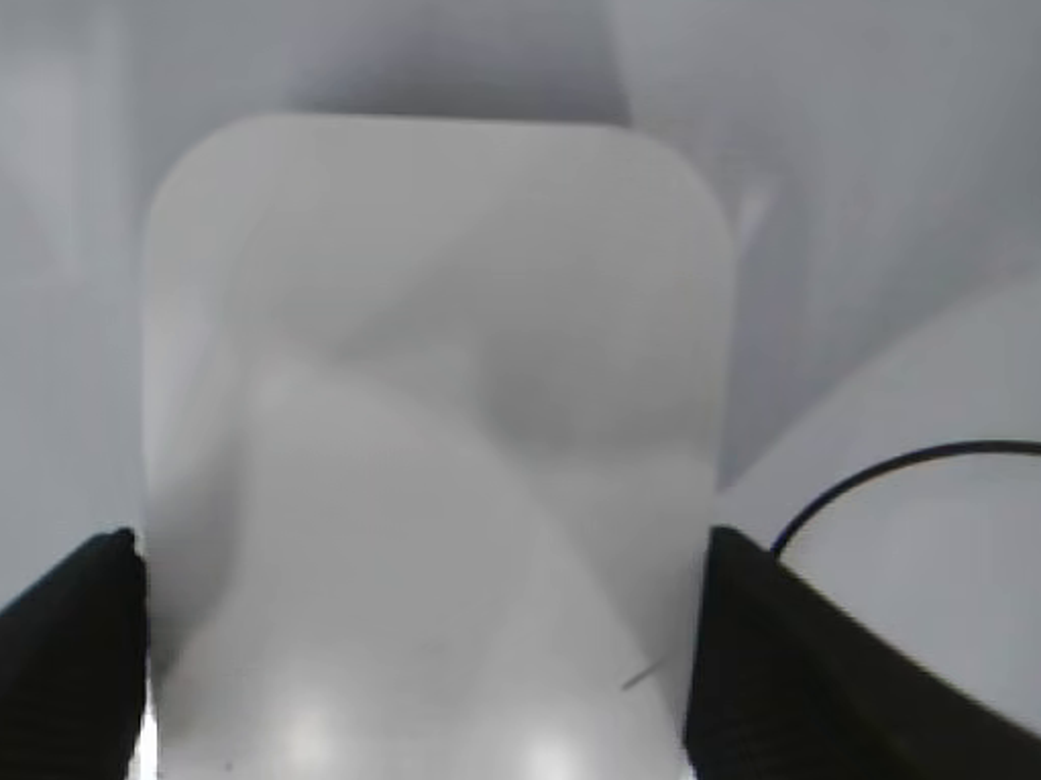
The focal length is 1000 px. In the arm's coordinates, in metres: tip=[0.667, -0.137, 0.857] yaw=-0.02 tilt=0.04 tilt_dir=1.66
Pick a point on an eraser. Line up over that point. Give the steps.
Eraser: pixel (432, 506)
Where the gripper would land: (406, 594)
Gap right in the image ≈ 0.003 m
Gap up in the image ≈ 0.014 m
Image right, in the arm's axes = (cos(yaw), sin(yaw)) = (cos(-0.02), sin(-0.02)) = (1.000, -0.020)
Image up, in the arm's axes = (-sin(yaw), cos(yaw)) = (0.020, 1.000)
Move = gap right × image right + gap up × image up = 0.003 × (1.000, -0.020) + 0.014 × (0.020, 1.000) = (0.003, 0.014) m
Target = tip + move = (0.667, -0.137) + (0.003, 0.014) = (0.670, -0.123) m
Length of the move = √(0.003² + 0.014²) = 0.014 m
Lined up already (within 0.02 m)? 0.014 < 0.02, so yes
